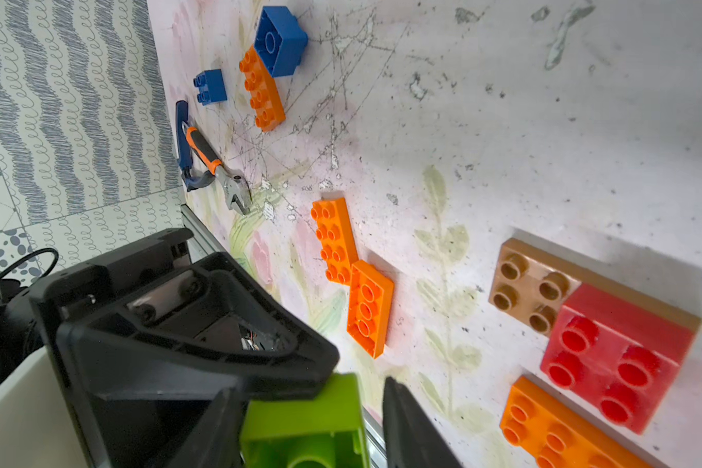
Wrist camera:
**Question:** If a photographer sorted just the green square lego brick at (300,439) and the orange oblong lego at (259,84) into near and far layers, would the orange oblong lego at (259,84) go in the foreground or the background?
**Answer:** the background

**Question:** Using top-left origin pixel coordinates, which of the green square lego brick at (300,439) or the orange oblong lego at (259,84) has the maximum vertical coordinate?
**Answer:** the green square lego brick

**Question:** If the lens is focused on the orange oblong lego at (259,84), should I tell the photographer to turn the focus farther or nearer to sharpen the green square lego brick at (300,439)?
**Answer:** nearer

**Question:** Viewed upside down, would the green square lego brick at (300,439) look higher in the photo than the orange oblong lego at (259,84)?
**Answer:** yes

